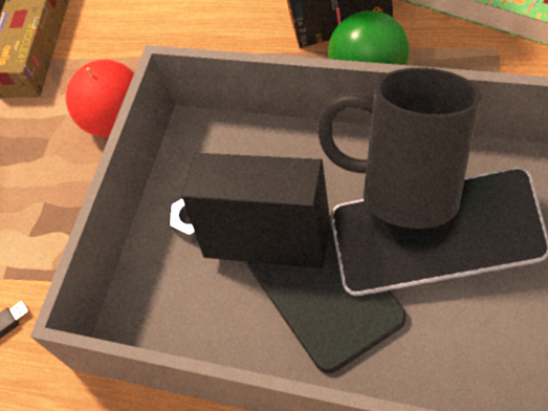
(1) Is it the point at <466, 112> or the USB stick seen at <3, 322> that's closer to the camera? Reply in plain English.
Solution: Should be the point at <466, 112>.
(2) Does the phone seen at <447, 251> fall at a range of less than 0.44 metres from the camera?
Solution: nope
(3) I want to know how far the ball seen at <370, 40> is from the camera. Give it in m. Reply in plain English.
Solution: It's roughly 0.626 metres from the lens.
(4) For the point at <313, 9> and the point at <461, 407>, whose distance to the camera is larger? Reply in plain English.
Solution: The more distant is the point at <313, 9>.
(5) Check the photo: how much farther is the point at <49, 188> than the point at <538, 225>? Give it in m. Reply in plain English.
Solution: 0.130 metres behind.
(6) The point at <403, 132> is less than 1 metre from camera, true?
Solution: yep
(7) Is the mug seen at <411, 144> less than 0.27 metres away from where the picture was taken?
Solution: nope
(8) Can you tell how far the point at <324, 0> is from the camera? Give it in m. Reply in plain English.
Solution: 0.671 metres from the camera.
